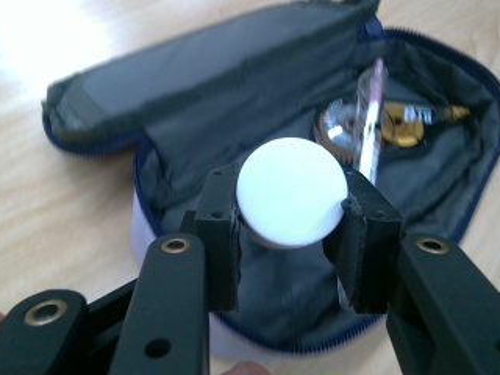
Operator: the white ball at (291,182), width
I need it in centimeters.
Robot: Approx. 2.9 centimeters
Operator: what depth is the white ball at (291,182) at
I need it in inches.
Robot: Approx. 3.6 inches
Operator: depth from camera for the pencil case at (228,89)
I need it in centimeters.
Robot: Approx. 18.2 centimeters
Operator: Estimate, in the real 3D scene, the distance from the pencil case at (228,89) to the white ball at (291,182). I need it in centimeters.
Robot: Approx. 10.5 centimeters
